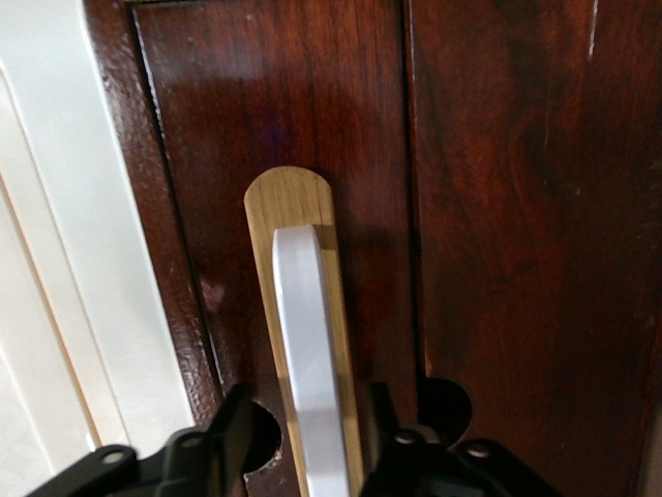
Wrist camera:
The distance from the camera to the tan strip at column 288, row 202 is 13 cm.
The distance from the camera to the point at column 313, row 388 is 12 cm.
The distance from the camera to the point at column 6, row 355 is 15 cm.
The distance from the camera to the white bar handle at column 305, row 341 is 12 cm.
